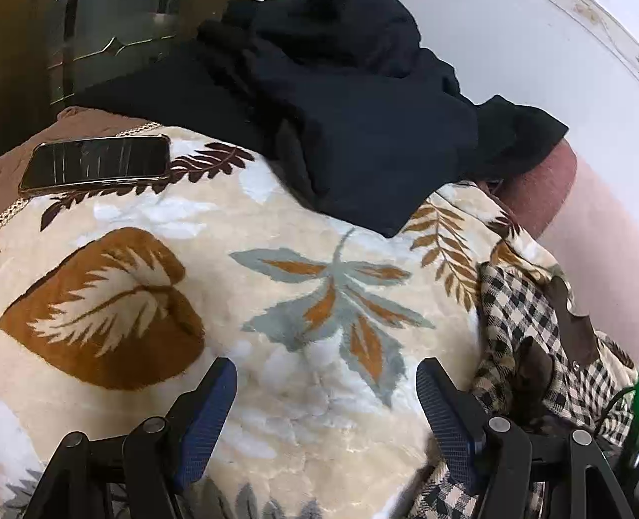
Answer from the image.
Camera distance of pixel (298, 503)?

132 mm or so.

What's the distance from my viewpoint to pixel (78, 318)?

Approximately 149 mm.

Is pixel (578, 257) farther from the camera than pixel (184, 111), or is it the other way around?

pixel (578, 257)

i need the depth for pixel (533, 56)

Close to 468 mm.

